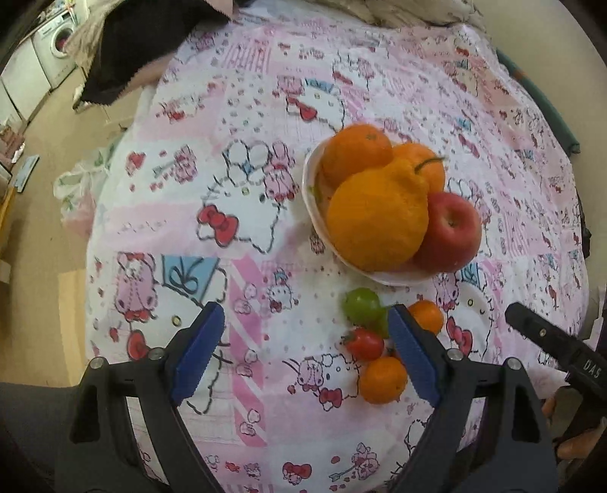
Is a pink cartoon-cat cloth visible? Yes or no?
yes
Can you measure the spot at (122, 309) to the red apple located at (451, 231)? Reply in plain English.
A string stretched from the spot at (122, 309) to the red apple located at (451, 231) would measure 29.8 centimeters.
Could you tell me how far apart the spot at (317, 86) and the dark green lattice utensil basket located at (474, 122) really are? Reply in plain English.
I can't spot any dark green lattice utensil basket.
Do you see a white bowl anywhere? Yes or no?
yes
